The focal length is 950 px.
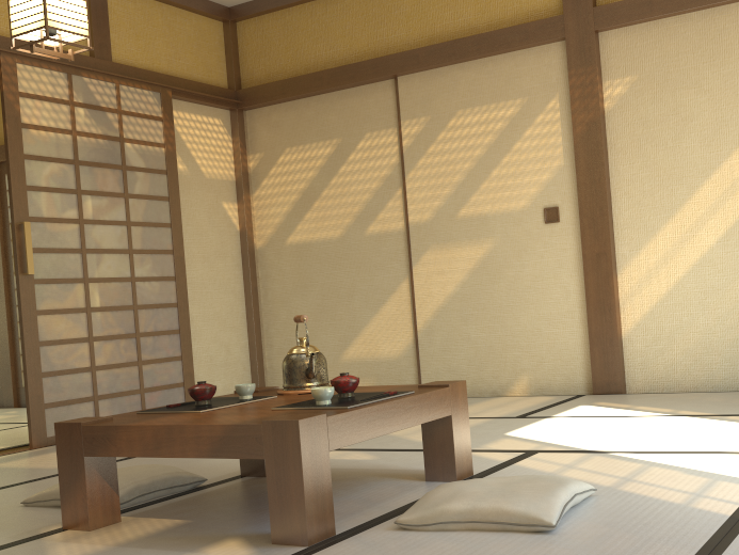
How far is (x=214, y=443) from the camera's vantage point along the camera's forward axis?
2.77 m

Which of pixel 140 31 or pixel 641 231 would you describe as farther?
pixel 140 31

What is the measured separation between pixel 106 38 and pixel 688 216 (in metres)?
3.85

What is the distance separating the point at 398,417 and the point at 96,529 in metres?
1.03

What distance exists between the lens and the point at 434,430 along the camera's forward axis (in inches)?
133

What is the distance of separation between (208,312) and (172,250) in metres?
0.61

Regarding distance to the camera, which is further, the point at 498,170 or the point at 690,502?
the point at 498,170

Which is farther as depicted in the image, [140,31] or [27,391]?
[140,31]

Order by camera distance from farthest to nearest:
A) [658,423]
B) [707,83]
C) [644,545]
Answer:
1. [707,83]
2. [658,423]
3. [644,545]

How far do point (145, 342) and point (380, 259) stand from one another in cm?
169

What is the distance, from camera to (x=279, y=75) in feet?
23.4

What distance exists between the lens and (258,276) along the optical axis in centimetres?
732

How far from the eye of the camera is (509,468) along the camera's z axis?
138 inches

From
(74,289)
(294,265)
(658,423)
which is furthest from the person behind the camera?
(294,265)

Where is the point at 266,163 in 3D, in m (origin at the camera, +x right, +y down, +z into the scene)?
(-0.78, -0.86, 7.27)

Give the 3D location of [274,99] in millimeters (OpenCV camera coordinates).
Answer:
(-694, -1306, 7089)

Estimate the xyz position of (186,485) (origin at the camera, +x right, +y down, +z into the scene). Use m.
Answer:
(-0.70, 0.80, 3.66)

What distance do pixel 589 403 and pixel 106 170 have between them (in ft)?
10.9

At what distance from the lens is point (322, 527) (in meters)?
2.65

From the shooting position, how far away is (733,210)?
5.35 m

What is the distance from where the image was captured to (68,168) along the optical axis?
5892mm

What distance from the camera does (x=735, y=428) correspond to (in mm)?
3954

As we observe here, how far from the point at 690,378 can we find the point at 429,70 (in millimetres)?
2676
